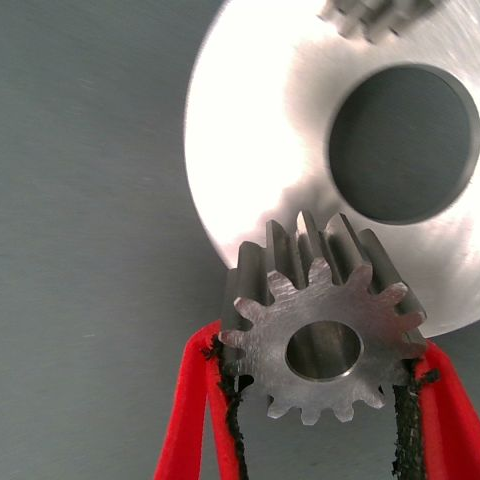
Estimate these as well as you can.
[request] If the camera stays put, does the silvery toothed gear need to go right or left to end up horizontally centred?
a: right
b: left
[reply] b
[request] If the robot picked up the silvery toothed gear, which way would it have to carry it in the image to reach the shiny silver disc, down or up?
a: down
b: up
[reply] b
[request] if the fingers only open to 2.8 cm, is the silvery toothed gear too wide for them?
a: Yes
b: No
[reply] a
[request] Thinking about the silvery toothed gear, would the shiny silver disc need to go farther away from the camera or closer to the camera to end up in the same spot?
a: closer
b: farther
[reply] a
